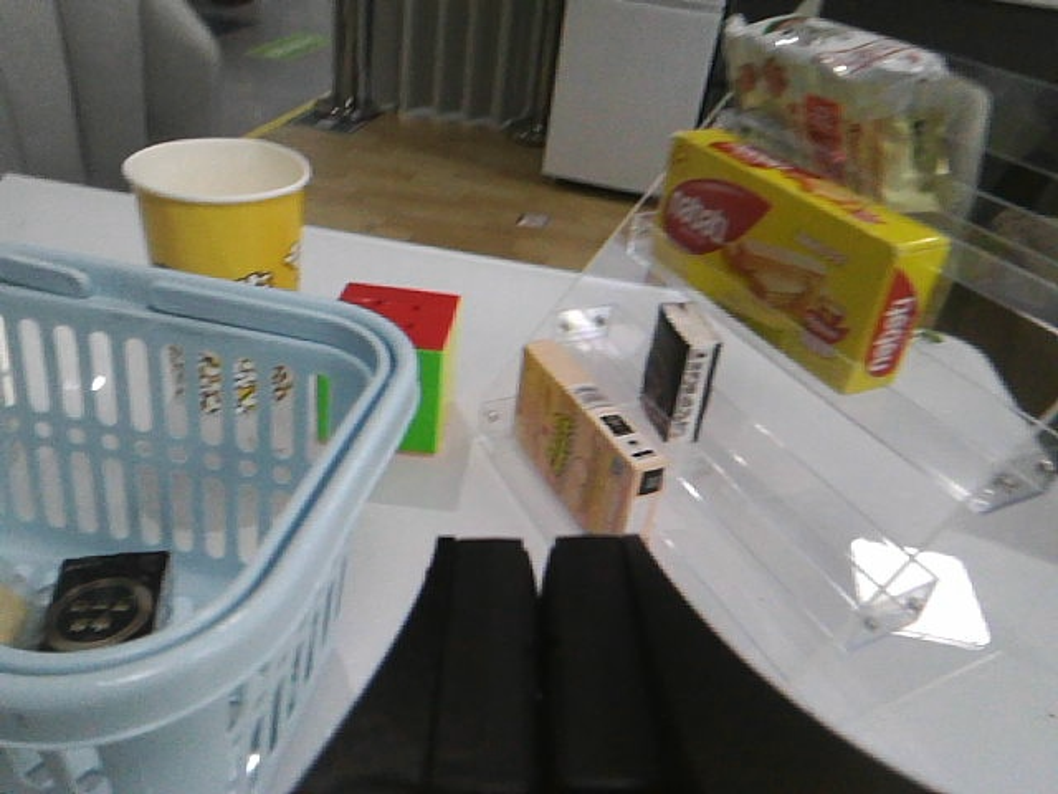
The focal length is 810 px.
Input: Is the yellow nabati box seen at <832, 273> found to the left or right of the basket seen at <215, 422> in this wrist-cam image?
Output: right
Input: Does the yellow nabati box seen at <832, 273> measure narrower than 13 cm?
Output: Yes
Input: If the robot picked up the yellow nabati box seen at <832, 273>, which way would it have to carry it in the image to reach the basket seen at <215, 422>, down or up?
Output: down
